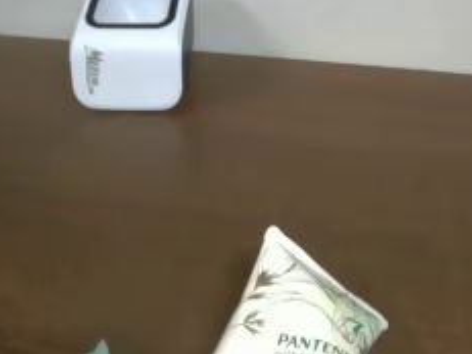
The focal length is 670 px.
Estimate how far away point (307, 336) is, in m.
0.279
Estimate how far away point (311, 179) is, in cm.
46.2
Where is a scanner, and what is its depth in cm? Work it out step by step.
Location: (127, 39)
Opposite edges: (75, 33), (183, 41)
Apparent size = sqrt((183 - 75)^2 + (41 - 33)^2) = 108 px
True size ≈ 8.8 cm
Depth = focal length * true size / apparent size = 670 * 8.8 / 108 = 54.6 cm
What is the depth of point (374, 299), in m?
0.356
